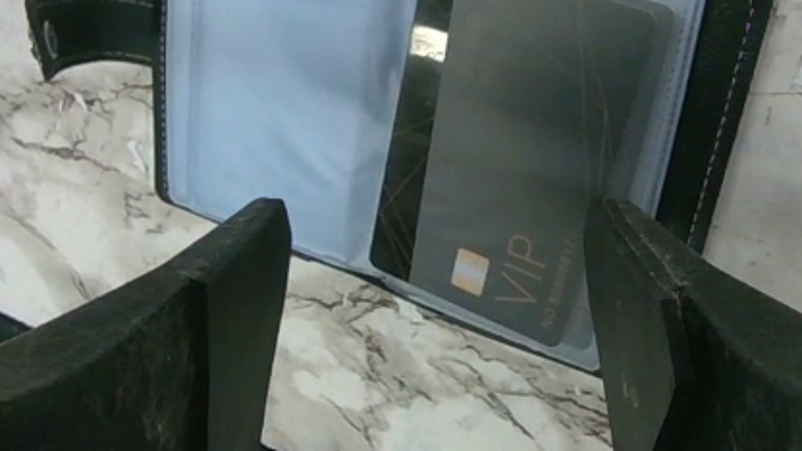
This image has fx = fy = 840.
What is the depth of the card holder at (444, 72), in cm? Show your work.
Physical size: about 17.2 cm
Opposite edges: (30, 0), (717, 185)
Size in the image = sqrt((717 - 30)^2 + (185 - 0)^2) = 711 px
Distance from the camera = focal length * physical size / size in the image = 840 * 17.2 / 711 = 20.3 cm
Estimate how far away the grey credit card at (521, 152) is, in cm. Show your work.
Physical size: about 5.6 cm
Opposite edges: (395, 118), (620, 179)
Size in the image = sqrt((620 - 395)^2 + (179 - 118)^2) = 233 px
Distance from the camera = focal length * physical size / size in the image = 840 * 5.6 / 233 = 20.2 cm
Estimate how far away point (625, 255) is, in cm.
11.6
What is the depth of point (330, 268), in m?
0.240
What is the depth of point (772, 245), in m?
0.185
